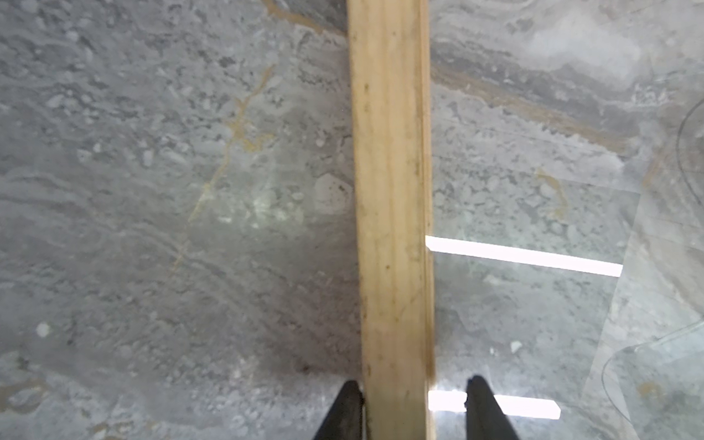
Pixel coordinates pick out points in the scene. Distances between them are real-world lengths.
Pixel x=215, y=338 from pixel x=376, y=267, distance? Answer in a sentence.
A string stretched from pixel x=215, y=338 to pixel x=376, y=267 would measure 53 mm.
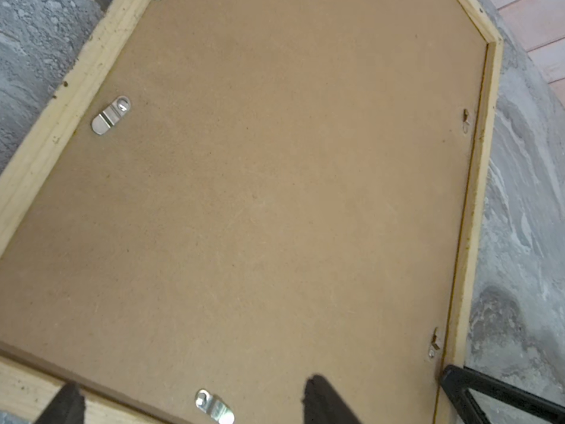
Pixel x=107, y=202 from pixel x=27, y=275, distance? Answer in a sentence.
A string stretched from pixel x=107, y=202 to pixel x=27, y=275 would measure 43 mm.
